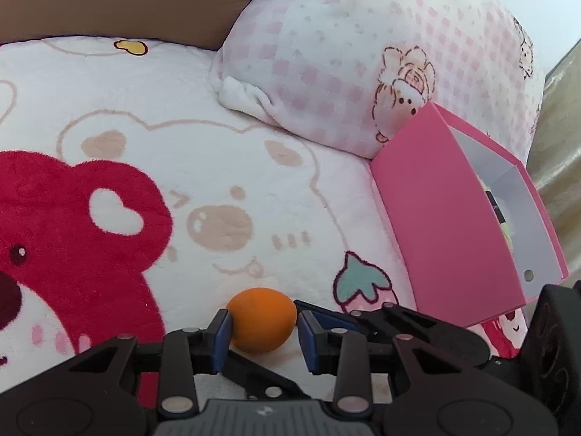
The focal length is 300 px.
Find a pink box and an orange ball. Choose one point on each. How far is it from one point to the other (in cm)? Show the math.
Pink box: at (468, 278), depth: about 20.2 cm
Orange ball: at (263, 314), depth: about 14.9 cm
Difference in the image plane: about 16.7 cm
Depth difference = 20.2 - 14.9 = 5.3 cm
Total distance = sqrt(difference in the image plane^2 + depth difference^2) = sqrt(16.7^2 + 5.3^2) = 17.5 cm
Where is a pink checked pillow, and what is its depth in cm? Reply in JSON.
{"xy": [339, 73], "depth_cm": 24.8}
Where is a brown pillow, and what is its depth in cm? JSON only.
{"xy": [196, 19], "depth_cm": 25.3}
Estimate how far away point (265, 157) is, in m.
0.251
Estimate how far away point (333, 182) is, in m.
0.273
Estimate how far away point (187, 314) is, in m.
0.170
